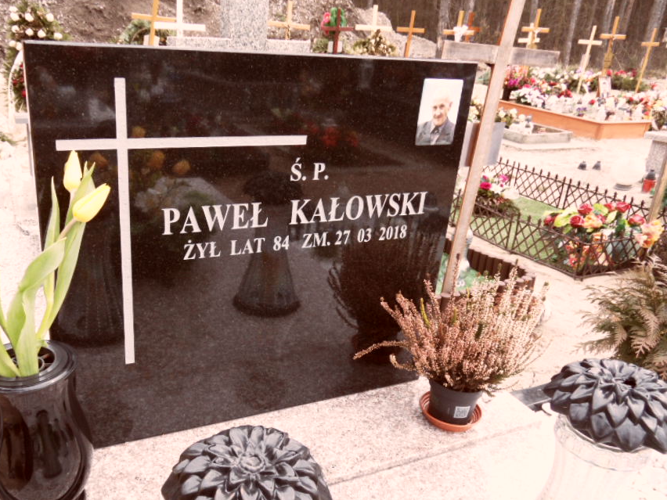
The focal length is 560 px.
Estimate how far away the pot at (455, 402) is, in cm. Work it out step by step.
Endpoints: (429, 383), (482, 395)
True size: about 11.7 cm
Size in pixels = sqrt((482 - 429)^2 + (395 - 383)^2) = 54 px
Distance from the camera = focal length * true size / size in pixels = 560 * 11.7 / 54 = 121.3 cm
